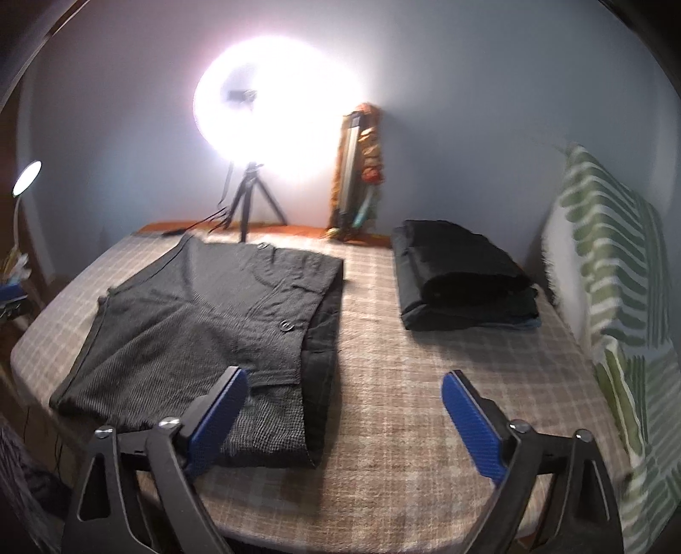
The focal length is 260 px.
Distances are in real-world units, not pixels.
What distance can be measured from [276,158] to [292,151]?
4.4cm

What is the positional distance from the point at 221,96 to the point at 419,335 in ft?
2.066

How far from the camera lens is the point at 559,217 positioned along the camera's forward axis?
1.553ft

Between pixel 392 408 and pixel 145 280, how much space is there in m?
0.480

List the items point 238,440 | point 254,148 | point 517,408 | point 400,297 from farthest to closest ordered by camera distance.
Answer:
point 254,148 > point 400,297 > point 517,408 > point 238,440

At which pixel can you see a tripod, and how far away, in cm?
(246, 203), 53.0 cm

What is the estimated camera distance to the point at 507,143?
0.472 metres

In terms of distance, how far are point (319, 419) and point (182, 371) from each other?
0.557 ft

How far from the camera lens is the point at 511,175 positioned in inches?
20.47

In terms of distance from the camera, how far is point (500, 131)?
45.8 cm

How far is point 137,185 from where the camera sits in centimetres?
61.4

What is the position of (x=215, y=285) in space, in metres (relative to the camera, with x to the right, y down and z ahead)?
(-0.213, -0.018, 0.401)

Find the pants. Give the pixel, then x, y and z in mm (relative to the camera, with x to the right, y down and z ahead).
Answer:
[192, 324], at (-202, 38, 309)

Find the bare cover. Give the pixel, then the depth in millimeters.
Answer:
(404, 362), 332 millimeters

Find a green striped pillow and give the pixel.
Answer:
[613, 290]

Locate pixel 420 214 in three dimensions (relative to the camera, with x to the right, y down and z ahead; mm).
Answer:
(192, -203, 623)

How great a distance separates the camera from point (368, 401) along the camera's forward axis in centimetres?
28.2

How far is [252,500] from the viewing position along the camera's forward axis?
0.177 m

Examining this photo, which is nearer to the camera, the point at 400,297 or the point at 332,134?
the point at 400,297

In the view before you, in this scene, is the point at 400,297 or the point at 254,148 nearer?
the point at 400,297

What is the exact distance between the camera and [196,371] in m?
0.265
